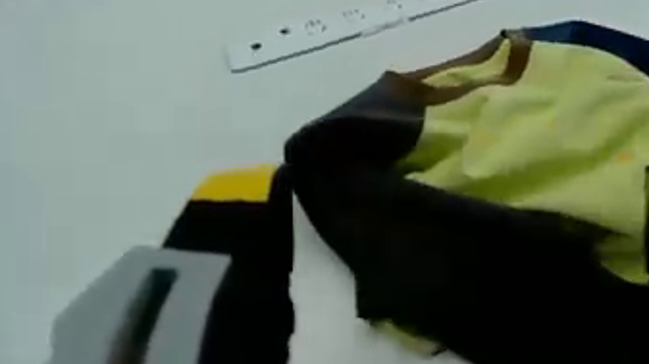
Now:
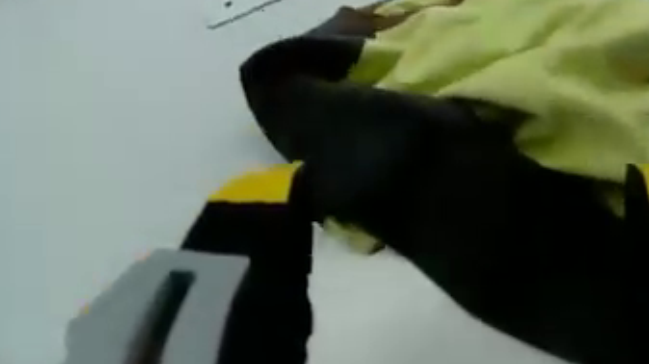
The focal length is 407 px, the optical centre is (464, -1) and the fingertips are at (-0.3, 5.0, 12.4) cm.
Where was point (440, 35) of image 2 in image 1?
[508, 122]
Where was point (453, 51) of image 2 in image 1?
[526, 146]
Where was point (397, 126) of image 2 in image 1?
[476, 236]
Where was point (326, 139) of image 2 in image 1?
[387, 240]
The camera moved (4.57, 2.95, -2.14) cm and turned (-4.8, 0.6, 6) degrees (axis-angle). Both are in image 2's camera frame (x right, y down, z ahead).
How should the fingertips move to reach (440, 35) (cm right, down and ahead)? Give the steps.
Match in image 1: (508, 122)
Lens distortion: small
Without the rotation = (508, 122) rotated by (4.8, -0.6, -6) degrees = (513, 81)
Disparity in x = 513 - 440 = 73 px
Pixels from centre = 513 - 464 = 49 px
Depth = (focal length * move right - pixels from centre * move ahead) / disparity = (407 * 4.57 - 49 * (-2.14)) / 73 = (1859.99 - (-104.86)) / 73 = 1964.85 / 73 = 26.9 cm
Right of the camera = (x - centre x) * depth / focal length = (440 - 464) * 26.9 / 407 = -1.6 cm
Down from the camera = (y - centre y) * depth / focal length = (35 - (-1)) * 26.9 / 407 = 2.4 cm
Offset = (right, down, depth) - fingertips = (-1.6, 2.4, 26.9) - (-0.3, 5.0, 12.4) = (-1.3, -2.6, 14.5) cm
Between the fingers? no
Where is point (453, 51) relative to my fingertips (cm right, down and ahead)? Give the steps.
Match in image 1: (526, 146)
Lens distortion: small
Without the rotation = (526, 146) rotated by (4.8, -0.6, -6) degrees = (533, 102)
Disparity in x = 533 - 453 = 80 px
Pixels from centre = 533 - 464 = 69 px
Depth = (focal length * move right - pixels from centre * move ahead) / disparity = (407 * 4.57 - 69 * (-2.14)) / 80 = (1859.99 - (-147.66)) / 80 = 2007.65 / 80 = 25.1 cm
Right of the camera = (x - centre x) * depth / focal length = (453 - 464) * 25.1 / 407 = -0.7 cm
Down from the camera = (y - centre y) * depth / focal length = (51 - (-1)) * 25.1 / 407 = 3.2 cm
Offset = (right, down, depth) - fingertips = (-0.7, 3.2, 25.1) - (-0.3, 5.0, 12.4) = (-0.4, -1.8, 12.7) cm
Between the fingers? no
